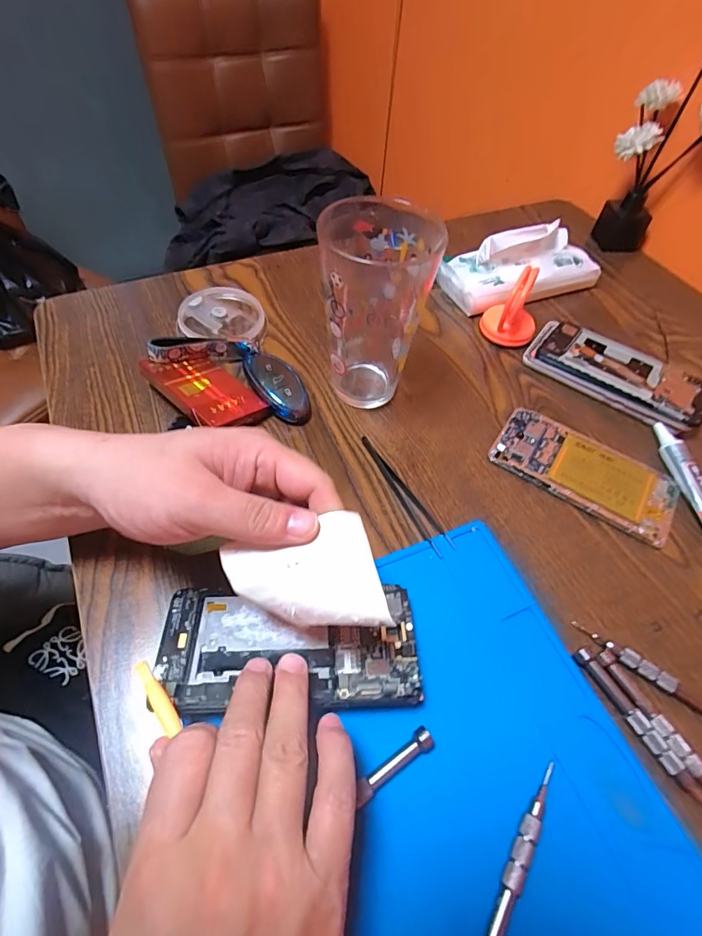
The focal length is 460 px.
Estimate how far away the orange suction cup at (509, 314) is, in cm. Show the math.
Edge pixels: (525, 267), (525, 346)
True size across the view ≈ 7.8 cm
Size in the image = 346 − 267 = 79 px
Depth = focal length × true size ÷ size in the image = 460 × 7.8 ÷ 79 = 45.4 cm
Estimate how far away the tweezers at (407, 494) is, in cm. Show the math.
Edge pixels: (361, 441), (439, 554)
True size across the view ≈ 10.6 cm
Size in the image = √((439 − 361)² + (554 − 441)²) = 137 px
Depth = focal length × true size ÷ size in the image = 460 × 10.6 ÷ 137 = 35.6 cm
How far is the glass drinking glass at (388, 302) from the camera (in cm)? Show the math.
Edge pixels: (408, 203), (340, 398)
True size across the view ≈ 16.5 cm
Size in the image = √((408 − 340)² + (398 − 203)²) = 207 px
Depth = focal length × true size ÷ size in the image = 460 × 16.5 ÷ 207 = 36.7 cm
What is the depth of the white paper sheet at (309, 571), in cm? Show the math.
Edge pixels: (222, 570), (377, 570)
True size across the view ≈ 7.9 cm
Size in the image = 377 − 222 = 155 px
Depth = focal length × true size ÷ size in the image = 460 × 7.9 ÷ 155 = 23.4 cm
